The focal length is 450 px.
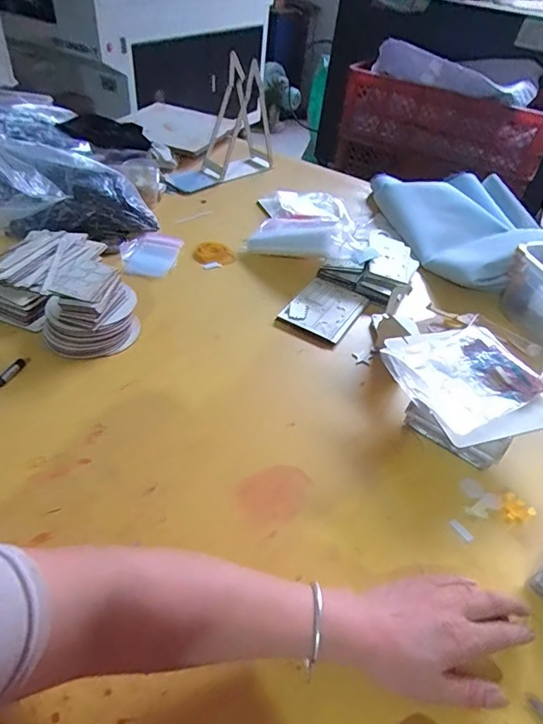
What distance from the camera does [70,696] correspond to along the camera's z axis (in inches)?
14.61

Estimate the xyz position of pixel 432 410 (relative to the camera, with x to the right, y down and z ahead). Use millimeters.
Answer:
(191, 57, 535)

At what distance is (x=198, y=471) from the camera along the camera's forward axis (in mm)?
544

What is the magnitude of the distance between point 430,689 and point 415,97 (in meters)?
1.584

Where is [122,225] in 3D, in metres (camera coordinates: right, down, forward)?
(-0.307, -0.281, 0.931)

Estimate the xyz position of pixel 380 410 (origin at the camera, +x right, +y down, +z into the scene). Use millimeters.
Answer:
(155, 69, 644)

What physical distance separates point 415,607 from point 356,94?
159.6 cm

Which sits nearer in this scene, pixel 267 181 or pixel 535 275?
pixel 535 275

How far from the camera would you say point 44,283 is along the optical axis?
27.18 inches

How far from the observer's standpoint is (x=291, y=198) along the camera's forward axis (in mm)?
1086

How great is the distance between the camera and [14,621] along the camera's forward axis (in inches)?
9.39

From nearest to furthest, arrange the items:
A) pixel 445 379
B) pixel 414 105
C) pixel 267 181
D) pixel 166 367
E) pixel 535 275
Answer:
pixel 445 379, pixel 166 367, pixel 535 275, pixel 267 181, pixel 414 105

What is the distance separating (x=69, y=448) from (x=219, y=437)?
0.181 meters

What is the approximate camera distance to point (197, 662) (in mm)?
325

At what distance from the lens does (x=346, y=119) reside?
5.262ft

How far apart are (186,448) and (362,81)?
1447 millimetres

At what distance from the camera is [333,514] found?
0.509m

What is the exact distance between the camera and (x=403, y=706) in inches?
15.36

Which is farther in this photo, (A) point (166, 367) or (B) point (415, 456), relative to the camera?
(A) point (166, 367)

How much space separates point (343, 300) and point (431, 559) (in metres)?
0.459

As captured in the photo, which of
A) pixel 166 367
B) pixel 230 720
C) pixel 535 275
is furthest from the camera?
pixel 535 275

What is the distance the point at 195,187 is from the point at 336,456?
2.719 ft

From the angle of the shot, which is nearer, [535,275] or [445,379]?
[445,379]
